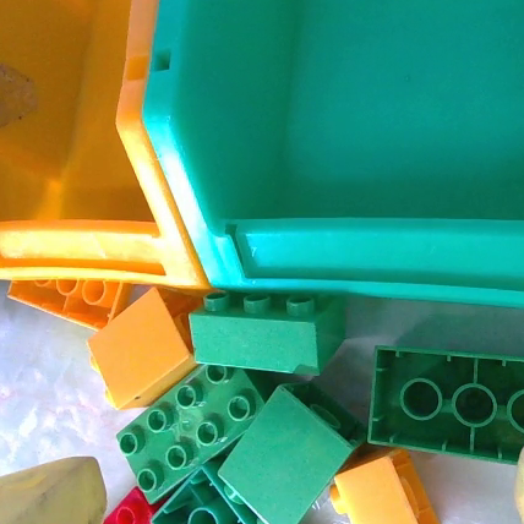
Checking: how far is the green lego at (482,407) from the green container at (392,146) in inches? Round it. Reply in plain English.
Answer: The green lego at (482,407) and the green container at (392,146) are 4 inches apart.
depth check: the green brick at (256,331) vs the green container at (392,146), which is farther
Reply in plain English.
Answer: Of the green brick at (256,331) and the green container at (392,146), the more distant from the viewpoint is the green container.
How long do you think the green brick at (256,331) is in inches? Round it. Reply in plain English.
Answer: Measured end to end, the green brick at (256,331) is approximately 2 inches.
Let me know the depth of the green lego at (482,407). [inches] Round it. Reply in plain English.
Answer: The camera sees the green lego at (482,407) at a depth of 6 inches.
gripper aperture needed for the green brick at (256,331) in inches? Round it. Reply in plain English.
Answer: The width across the green brick at (256,331) works out to 1 inch.
